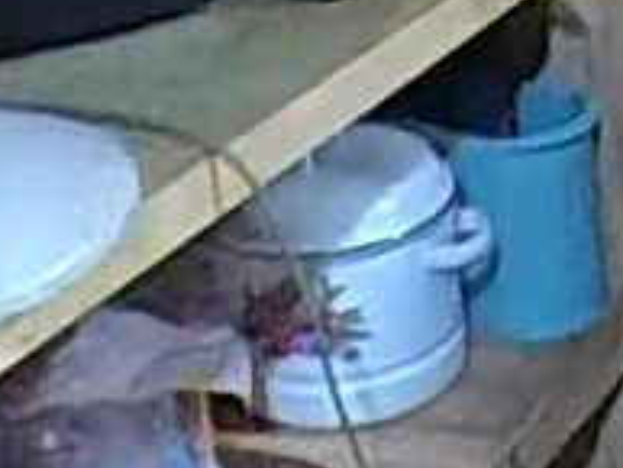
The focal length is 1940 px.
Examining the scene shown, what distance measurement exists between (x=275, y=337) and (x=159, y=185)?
350mm

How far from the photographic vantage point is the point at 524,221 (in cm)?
142.8

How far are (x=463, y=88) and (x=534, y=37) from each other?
7.3cm

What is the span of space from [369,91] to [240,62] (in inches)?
3.37

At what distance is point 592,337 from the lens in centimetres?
148.3

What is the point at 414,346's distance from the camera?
4.529ft

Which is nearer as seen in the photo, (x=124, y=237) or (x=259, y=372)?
(x=124, y=237)

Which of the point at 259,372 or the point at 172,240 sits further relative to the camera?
the point at 259,372

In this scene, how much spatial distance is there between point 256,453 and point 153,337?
0.105 m

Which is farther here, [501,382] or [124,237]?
[501,382]

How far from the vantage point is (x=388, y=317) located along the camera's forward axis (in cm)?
136.2

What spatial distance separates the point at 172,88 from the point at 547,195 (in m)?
0.440

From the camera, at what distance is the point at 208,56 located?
1122mm

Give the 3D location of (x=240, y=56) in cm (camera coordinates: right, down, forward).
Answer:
(-4.1, -10.3, 112.8)

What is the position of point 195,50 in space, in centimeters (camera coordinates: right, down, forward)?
(-6.7, -10.6, 112.2)

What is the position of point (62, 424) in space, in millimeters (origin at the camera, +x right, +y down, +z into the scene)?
(-150, 115, 1176)

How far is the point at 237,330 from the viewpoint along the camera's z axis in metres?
1.294

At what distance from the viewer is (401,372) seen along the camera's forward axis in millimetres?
1379

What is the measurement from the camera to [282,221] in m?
1.283

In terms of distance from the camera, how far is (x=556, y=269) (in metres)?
1.453

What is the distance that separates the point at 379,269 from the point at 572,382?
0.217 meters
